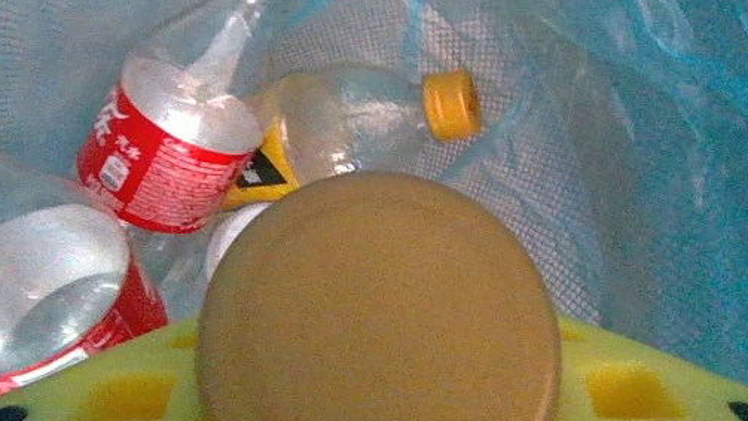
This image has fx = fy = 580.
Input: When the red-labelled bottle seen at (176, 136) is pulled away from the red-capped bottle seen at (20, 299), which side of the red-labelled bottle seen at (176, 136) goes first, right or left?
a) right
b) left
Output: a
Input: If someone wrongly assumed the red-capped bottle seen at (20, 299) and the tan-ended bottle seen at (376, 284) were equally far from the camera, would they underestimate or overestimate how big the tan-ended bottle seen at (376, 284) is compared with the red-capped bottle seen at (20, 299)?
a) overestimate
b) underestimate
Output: a
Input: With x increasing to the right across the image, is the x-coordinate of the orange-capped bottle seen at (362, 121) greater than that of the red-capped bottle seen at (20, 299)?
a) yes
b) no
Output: a
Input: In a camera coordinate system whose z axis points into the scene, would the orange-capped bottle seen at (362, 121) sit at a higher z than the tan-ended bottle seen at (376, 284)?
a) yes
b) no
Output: a
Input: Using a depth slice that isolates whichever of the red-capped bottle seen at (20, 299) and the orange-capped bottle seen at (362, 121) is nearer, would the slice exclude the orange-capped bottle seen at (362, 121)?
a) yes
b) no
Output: a
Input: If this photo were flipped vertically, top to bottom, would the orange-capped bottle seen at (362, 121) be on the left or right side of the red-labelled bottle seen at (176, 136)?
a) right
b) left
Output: a
